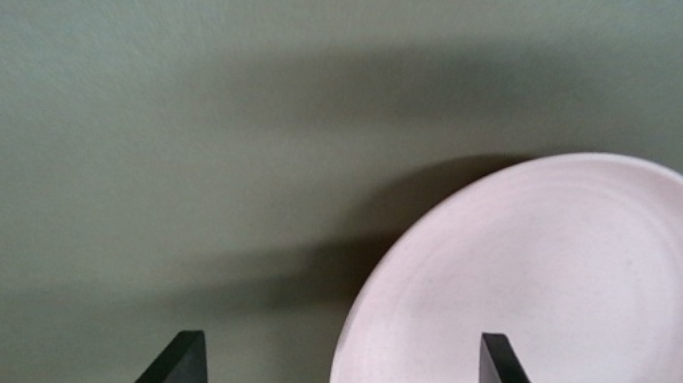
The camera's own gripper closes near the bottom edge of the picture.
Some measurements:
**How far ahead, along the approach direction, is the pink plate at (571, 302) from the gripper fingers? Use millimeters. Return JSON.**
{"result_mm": 80}

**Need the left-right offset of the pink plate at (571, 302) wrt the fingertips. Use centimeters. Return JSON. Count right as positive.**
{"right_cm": 10.3}

